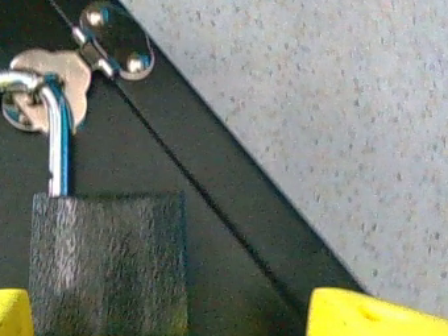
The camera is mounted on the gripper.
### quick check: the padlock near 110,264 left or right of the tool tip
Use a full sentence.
From the hand's current position, the padlock near 110,264 is to the left.

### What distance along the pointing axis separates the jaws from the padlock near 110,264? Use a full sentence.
Moving straight along its axis, the tool tip reaches the level of the padlock near 110,264 after 8 millimeters.

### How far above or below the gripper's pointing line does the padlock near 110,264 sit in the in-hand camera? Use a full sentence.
The gripper's vertical error to the padlock near 110,264, expressed in its own frame, is 5 millimeters up.

